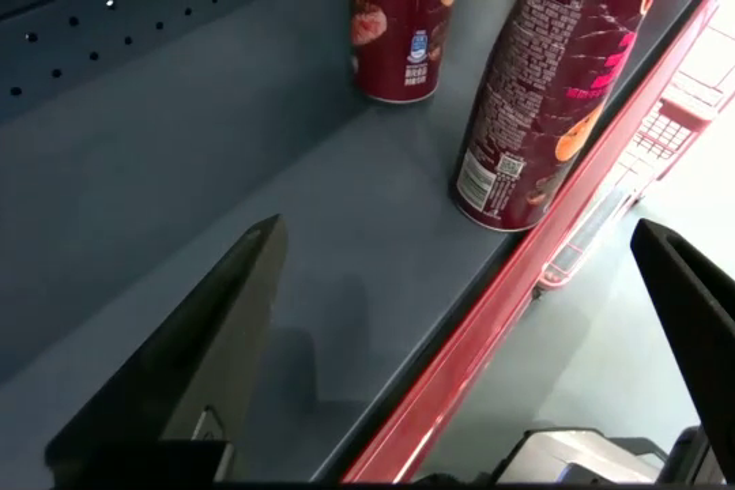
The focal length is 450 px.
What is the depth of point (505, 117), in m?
0.220
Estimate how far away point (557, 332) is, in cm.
130.3
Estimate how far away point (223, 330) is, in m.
0.084
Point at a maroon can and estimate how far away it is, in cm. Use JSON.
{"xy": [398, 26], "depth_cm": 27.5}
